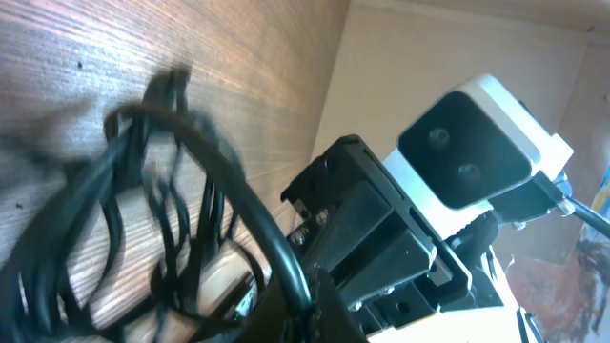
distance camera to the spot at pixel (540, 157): 0.109 metres
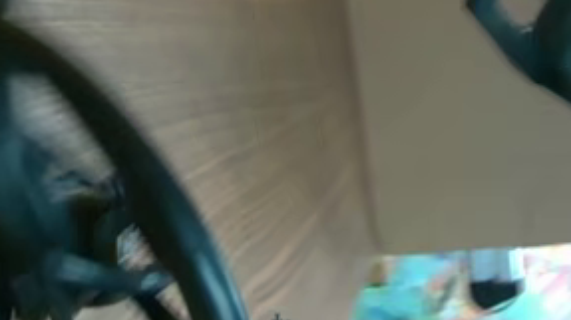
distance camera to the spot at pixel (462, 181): 0.995 metres
